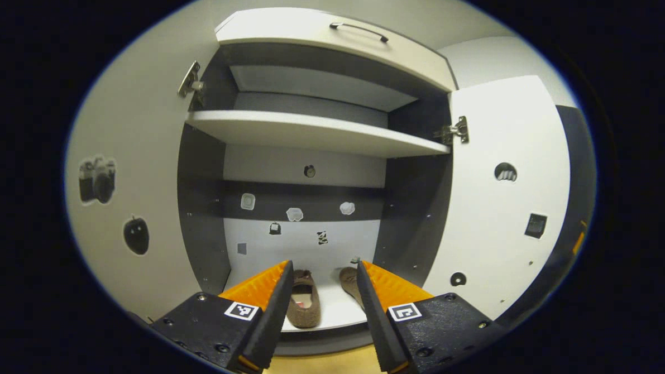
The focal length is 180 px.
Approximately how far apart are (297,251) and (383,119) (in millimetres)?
544

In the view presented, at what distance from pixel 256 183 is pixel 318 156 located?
19.0 cm

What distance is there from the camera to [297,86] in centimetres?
38.5

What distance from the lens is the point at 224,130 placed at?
0.250 m

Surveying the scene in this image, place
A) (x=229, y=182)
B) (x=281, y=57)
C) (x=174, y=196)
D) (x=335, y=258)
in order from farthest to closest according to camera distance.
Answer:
(x=335, y=258) > (x=229, y=182) > (x=281, y=57) > (x=174, y=196)

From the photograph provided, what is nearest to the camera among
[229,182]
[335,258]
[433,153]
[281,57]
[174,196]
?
[174,196]

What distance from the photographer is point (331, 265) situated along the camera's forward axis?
0.534 m

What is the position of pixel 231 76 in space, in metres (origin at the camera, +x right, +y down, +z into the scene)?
(-0.232, -0.290, 0.287)

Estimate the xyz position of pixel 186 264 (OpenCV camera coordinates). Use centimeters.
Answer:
(-20.6, 12.6, 16.6)

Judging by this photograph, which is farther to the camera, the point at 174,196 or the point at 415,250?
the point at 415,250

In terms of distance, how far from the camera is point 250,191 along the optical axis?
440mm

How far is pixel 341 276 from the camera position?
45.3 cm

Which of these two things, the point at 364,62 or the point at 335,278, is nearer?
the point at 364,62

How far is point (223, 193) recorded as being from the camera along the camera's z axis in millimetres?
416

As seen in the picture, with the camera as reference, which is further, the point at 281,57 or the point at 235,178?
the point at 235,178

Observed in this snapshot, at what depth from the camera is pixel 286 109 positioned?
448 mm

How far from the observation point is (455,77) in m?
0.276

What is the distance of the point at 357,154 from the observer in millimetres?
517

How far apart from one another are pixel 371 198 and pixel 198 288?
20.32 inches

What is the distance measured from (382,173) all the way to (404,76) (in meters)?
0.343

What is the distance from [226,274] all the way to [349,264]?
1.294ft

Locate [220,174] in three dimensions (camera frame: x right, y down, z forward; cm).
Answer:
(-28.2, -3.5, 38.4)

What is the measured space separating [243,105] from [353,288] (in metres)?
0.639
